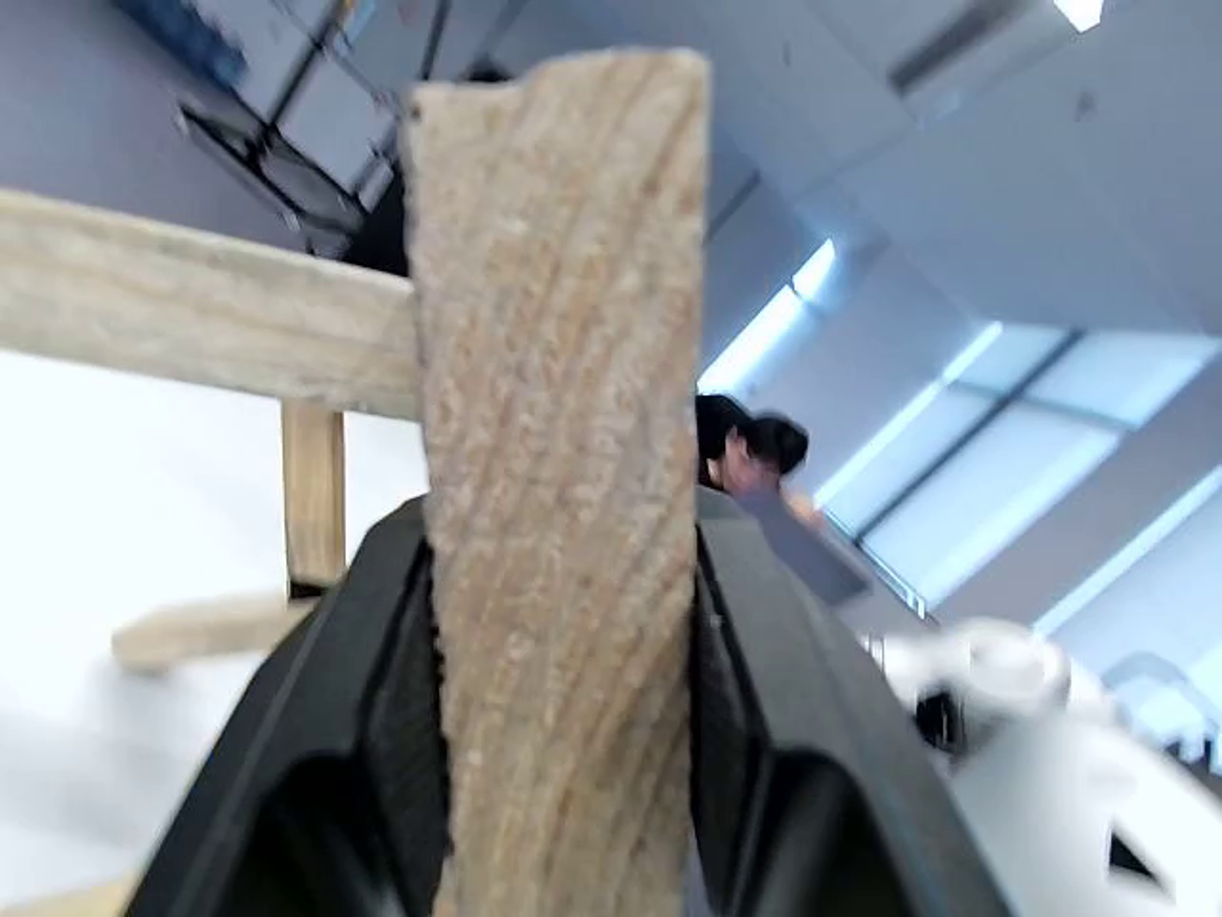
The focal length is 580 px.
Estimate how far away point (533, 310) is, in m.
0.066
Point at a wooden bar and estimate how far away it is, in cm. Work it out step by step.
Pixel: (193, 308)
Endpoints: (194, 382), (220, 235)
Size in the image = sqrt((220 - 194)^2 + (382 - 235)^2) = 149 px
True size: about 2.0 cm
Distance from the camera = focal length * true size / size in the image = 580 * 2.0 / 149 = 7.8 cm
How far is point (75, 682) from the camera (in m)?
0.249
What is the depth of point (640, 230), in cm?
6.6
